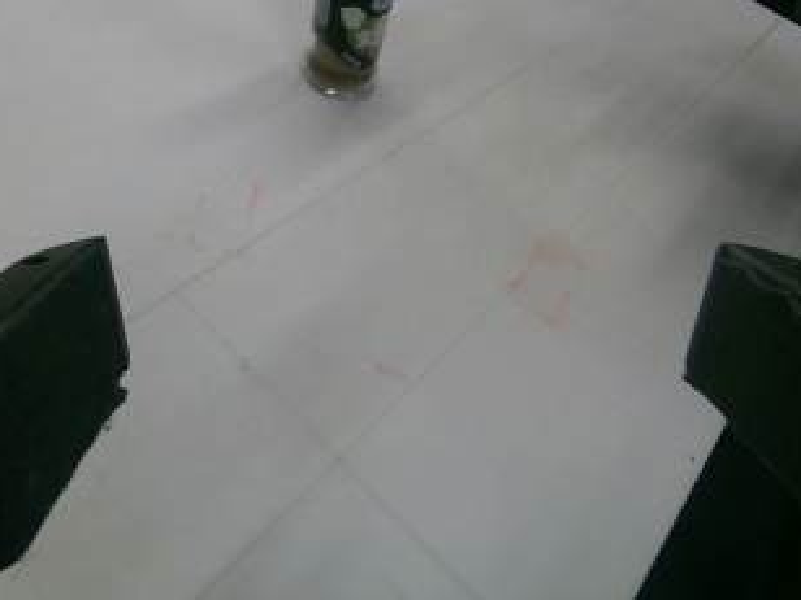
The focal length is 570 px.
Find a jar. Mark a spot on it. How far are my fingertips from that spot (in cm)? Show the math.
Where the fingertips would meet: at (397, 287), depth: about 10.8 cm
Jar: at (347, 45), depth: about 28.3 cm
Ahead = object depth - fingertip depth = 28.3 - 10.8 = 17.5 cm
Right of the fingertips: about -1.7 cm
Down from the fingertips: about -13.0 cm
Distance = sqrt(ahead^2 + right^2 + down^2) = sqrt(17.5^2 + (-1.7)^2 + (-13.0)^2) = 21.9 cm
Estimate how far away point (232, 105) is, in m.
0.284
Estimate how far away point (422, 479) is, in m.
0.205
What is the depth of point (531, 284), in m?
0.266
